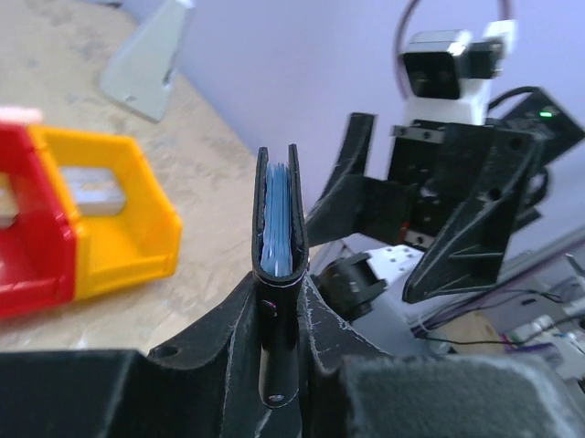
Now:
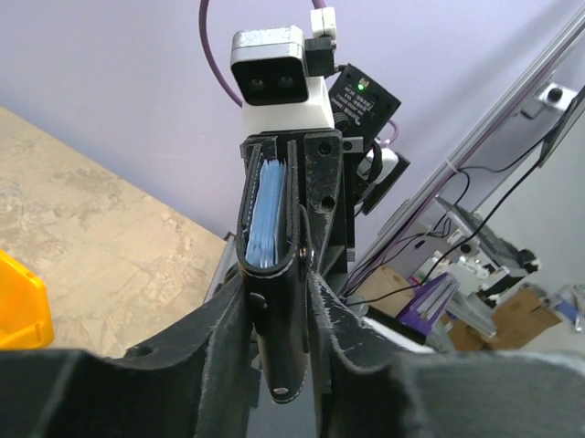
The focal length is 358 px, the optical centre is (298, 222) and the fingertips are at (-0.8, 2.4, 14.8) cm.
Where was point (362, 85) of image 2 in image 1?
[550, 113]
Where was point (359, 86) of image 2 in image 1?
[544, 113]
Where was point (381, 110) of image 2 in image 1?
[561, 141]
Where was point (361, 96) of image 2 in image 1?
[545, 124]
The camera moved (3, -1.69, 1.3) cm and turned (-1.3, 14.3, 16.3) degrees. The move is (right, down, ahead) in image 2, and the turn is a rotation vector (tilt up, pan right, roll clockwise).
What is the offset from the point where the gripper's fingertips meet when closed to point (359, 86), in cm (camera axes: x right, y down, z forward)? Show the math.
Same point in image 1: (544, 113)
Lens distortion: small, but the parallax is too slight for a reliable depth
Depth ≈ 27.5 cm
Right of the camera = (x - centre x) * depth / focal length = (359 - 298) * 27.5 / 358 = 4.7 cm
Down from the camera = (y - centre y) * depth / focal length = (86 - 222) * 27.5 / 358 = -10.4 cm
Offset = (right, down, depth) - fingertips = (4.7, -10.4, 27.5) - (-0.8, 2.4, 14.8) = (5.5, -12.8, 12.7) cm
Between the fingers? no
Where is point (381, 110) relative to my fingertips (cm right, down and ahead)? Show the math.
Same point in image 1: (561, 141)
Lens distortion: small, but the parallax is too slight for a reliable depth
Depth ≈ 27.9 cm
Right of the camera = (x - centre x) * depth / focal length = (381 - 298) * 27.9 / 358 = 6.5 cm
Down from the camera = (y - centre y) * depth / focal length = (110 - 222) * 27.9 / 358 = -8.7 cm
Offset = (right, down, depth) - fingertips = (6.5, -8.7, 27.9) - (-0.8, 2.4, 14.8) = (7.3, -11.1, 13.1) cm
Between the fingers? no
